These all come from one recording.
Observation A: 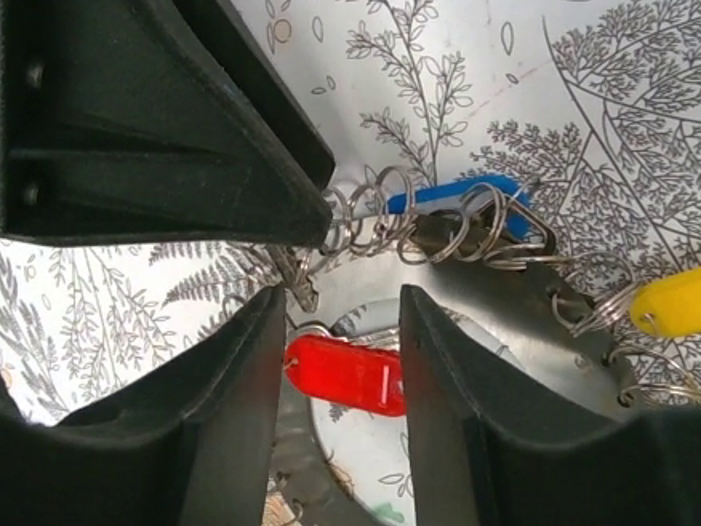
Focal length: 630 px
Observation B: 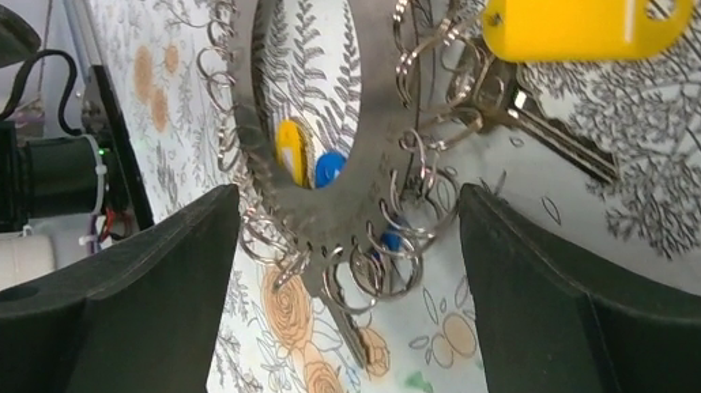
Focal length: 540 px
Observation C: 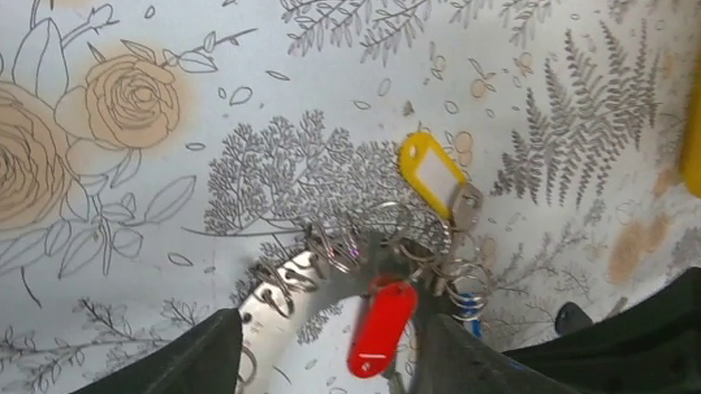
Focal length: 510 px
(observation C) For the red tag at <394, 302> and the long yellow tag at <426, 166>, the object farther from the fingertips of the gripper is the long yellow tag.
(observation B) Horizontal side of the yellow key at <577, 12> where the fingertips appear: left
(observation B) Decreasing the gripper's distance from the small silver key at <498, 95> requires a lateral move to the right.
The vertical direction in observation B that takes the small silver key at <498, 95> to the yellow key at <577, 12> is up.
